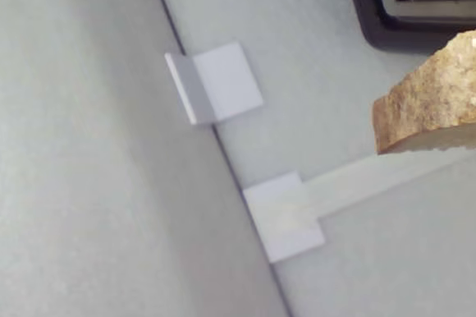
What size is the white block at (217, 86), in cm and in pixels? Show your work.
Real size ~ 7.4 cm
Edges: (204, 52), (229, 117)
Size in pixels = sqrt((229 - 204)**2 + (117 - 52)**2) = 70 px
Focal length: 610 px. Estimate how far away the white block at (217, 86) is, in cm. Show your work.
Distance = focal length * real size / size in pixels = 610 * 7.4 / 70 = 64.5 cm
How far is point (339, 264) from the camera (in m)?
0.610
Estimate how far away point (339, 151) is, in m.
0.640
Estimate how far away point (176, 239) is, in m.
0.503
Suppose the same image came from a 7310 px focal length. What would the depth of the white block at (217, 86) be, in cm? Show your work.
Distance = focal length * real size / size in pixels = 7310 * 7.4 / 70 = 772.8 cm
